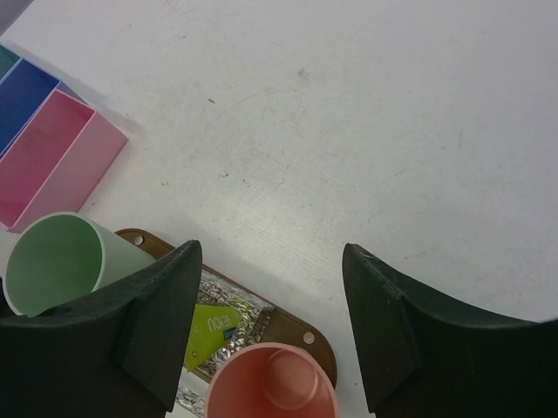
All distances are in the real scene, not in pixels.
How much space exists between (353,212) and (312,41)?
0.253 meters

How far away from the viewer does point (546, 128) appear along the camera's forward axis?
0.399m

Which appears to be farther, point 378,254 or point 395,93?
point 395,93

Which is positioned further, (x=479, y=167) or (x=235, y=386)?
(x=479, y=167)

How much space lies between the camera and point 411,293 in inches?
3.51

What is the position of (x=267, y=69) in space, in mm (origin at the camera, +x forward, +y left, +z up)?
(473, 14, 192)

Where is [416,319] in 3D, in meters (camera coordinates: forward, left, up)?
(0.073, -0.030, -0.024)

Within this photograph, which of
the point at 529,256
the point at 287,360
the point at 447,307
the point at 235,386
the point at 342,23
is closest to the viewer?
the point at 447,307

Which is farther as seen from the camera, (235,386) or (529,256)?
(529,256)

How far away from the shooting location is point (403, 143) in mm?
417

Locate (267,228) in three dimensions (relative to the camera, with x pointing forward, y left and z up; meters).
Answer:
(0.410, 0.012, -0.025)

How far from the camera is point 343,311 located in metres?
0.373

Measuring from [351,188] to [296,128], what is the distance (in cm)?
10.7

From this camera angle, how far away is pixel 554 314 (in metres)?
0.345

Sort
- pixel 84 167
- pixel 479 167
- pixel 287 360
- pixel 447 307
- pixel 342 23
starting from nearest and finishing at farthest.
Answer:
pixel 447 307
pixel 287 360
pixel 479 167
pixel 84 167
pixel 342 23

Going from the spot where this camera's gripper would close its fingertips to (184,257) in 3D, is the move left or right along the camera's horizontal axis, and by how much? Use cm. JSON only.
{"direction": "left", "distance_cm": 3.0}

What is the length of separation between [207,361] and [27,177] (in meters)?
0.354

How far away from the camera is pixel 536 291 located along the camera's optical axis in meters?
0.353

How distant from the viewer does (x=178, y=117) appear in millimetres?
470

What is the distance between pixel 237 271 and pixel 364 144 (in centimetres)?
21.8

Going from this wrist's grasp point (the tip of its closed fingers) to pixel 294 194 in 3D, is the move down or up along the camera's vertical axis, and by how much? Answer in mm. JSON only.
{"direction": "up", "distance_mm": 35}

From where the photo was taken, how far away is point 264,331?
349 mm

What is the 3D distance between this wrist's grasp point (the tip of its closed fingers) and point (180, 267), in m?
0.044

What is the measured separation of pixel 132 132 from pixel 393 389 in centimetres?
47.5

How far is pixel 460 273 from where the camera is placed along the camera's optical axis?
1.207ft

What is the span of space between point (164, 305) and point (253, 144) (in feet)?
1.181

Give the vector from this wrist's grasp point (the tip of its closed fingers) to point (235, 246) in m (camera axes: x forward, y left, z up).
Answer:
(0.260, 0.046, -0.027)
